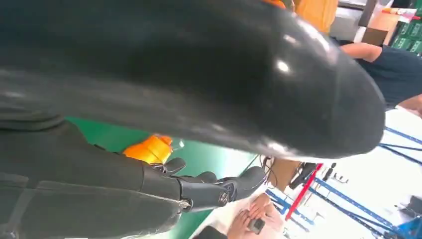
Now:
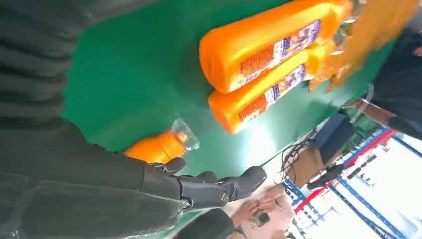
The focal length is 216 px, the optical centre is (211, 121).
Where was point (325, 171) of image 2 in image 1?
[301, 168]
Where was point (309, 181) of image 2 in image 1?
[290, 182]
